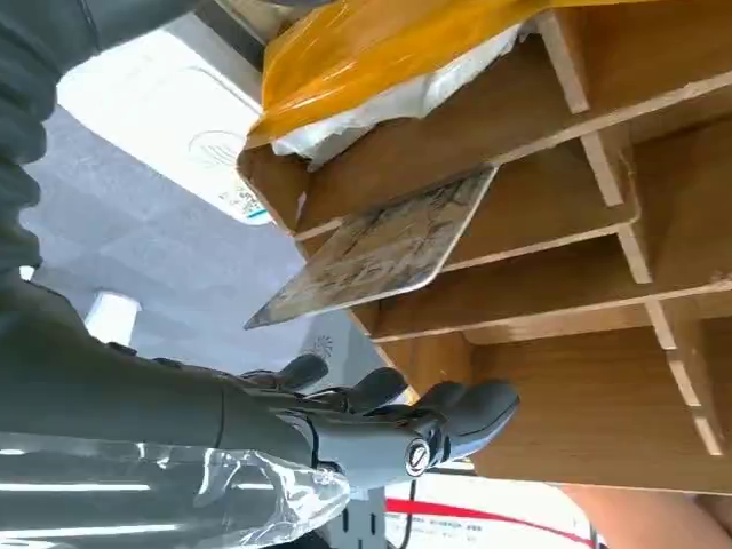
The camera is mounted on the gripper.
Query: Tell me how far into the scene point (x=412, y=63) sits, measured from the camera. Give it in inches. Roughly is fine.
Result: Roughly 5in
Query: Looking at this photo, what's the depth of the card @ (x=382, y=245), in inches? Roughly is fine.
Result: Roughly 5in
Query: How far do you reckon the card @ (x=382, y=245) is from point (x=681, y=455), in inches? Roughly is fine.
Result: Roughly 5in
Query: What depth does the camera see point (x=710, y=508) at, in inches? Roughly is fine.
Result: Roughly 22in
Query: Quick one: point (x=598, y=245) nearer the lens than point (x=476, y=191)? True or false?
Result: False
